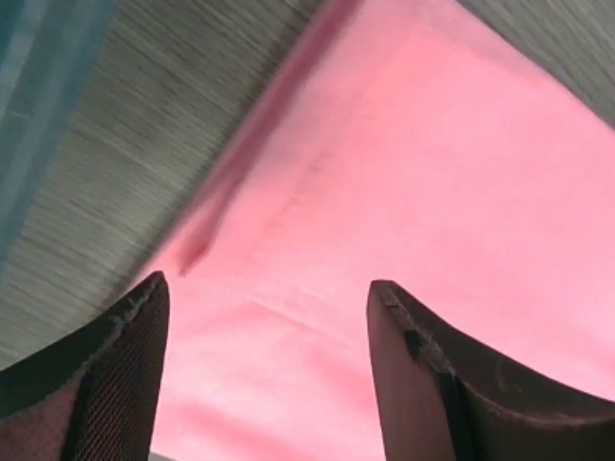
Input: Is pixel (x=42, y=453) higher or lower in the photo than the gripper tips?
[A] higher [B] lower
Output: B
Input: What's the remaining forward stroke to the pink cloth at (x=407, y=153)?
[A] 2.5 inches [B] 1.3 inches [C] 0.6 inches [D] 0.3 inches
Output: A
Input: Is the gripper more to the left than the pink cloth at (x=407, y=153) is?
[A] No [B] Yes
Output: B
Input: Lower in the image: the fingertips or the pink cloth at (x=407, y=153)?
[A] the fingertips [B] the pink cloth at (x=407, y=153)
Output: A
